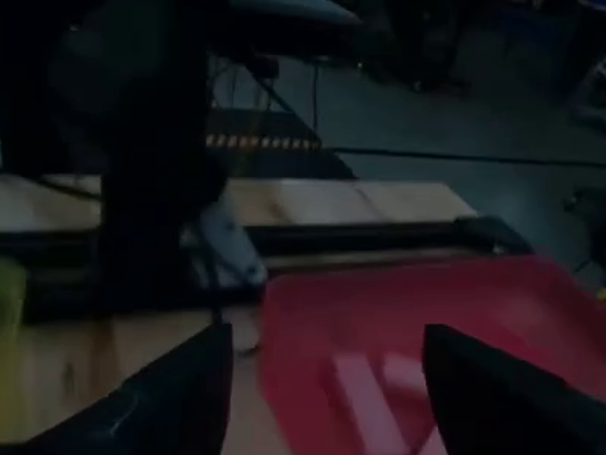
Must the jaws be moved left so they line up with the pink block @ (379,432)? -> no
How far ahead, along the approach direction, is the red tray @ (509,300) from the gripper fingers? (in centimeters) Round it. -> 28 cm from the fingertips.
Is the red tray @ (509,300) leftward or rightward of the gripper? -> Right.
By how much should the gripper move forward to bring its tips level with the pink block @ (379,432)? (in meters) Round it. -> About 0.13 m, forward only.
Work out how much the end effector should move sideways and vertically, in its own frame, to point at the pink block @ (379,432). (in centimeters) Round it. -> Shift 4 cm right and 13 cm down.
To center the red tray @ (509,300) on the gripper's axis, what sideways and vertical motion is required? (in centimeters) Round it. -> You'd move 18 cm right and 12 cm down.
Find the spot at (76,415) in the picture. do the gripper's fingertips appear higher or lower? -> The gripper's fingertips are higher in the picture.
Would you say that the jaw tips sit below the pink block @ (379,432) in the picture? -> No.
